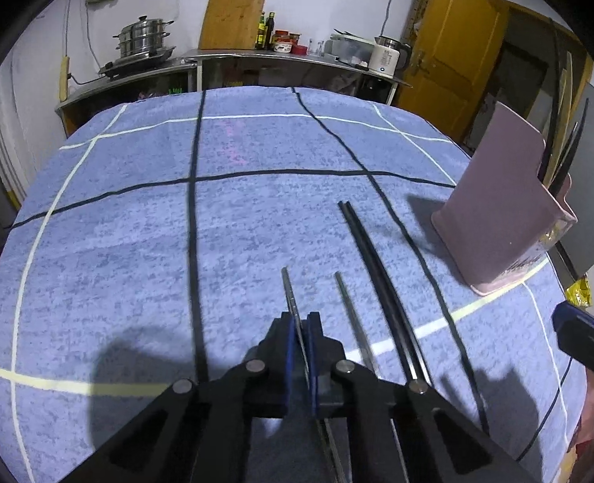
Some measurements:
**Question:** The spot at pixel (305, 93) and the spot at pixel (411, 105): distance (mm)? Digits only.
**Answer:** 1266

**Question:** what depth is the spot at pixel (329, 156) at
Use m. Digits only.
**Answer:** 0.24

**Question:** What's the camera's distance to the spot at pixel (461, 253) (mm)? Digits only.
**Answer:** 175

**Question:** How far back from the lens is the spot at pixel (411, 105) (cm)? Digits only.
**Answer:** 122

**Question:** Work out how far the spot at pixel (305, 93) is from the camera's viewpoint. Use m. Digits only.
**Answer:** 0.38

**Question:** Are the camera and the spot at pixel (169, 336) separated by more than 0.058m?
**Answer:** Yes

